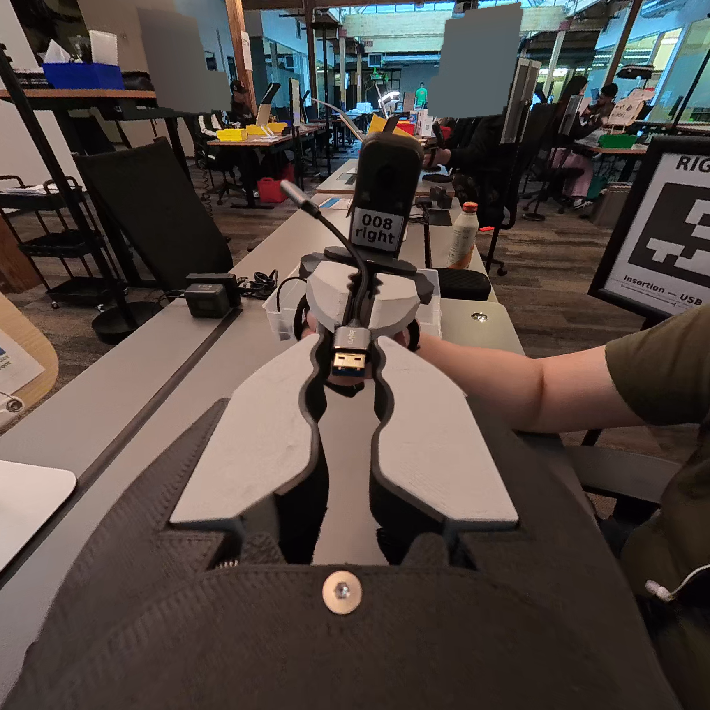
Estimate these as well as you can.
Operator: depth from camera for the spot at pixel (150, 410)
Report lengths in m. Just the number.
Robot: 0.489
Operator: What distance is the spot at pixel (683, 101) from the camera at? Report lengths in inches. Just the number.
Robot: 178.2
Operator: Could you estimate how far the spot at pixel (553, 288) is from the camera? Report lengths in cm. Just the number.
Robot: 244.6
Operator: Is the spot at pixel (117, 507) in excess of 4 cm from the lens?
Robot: yes
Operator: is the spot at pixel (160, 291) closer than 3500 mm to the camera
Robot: yes
